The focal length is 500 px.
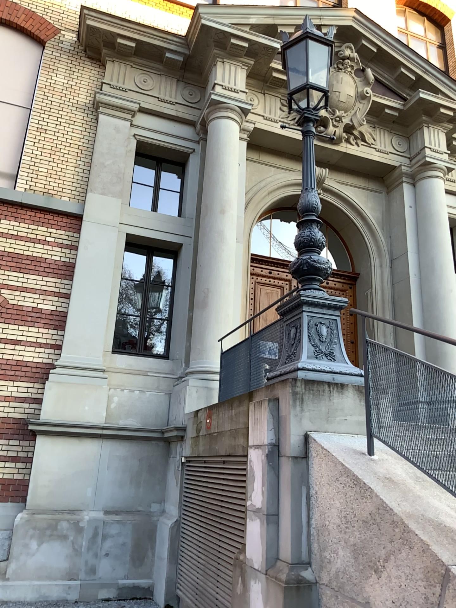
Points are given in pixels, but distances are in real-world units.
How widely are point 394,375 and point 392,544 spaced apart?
41.6 inches

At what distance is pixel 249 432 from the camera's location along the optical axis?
391 centimetres

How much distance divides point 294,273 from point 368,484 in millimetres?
2112

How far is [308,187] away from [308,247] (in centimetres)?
63

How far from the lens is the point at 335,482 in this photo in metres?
3.21

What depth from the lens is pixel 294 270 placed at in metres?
4.55

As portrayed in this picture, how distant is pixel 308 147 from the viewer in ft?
15.7

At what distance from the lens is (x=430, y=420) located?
9.59 ft

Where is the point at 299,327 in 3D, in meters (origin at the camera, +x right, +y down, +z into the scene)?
(0.60, 0.25, 4.18)

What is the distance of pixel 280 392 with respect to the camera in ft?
12.6

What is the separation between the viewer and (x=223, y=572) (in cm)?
451

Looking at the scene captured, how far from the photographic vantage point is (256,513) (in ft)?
11.6

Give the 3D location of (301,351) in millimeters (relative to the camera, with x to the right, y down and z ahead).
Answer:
(603, 437, 4074)

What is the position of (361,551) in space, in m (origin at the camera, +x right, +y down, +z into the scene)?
(0.76, 1.43, 2.84)

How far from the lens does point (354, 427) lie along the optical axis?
3668 millimetres
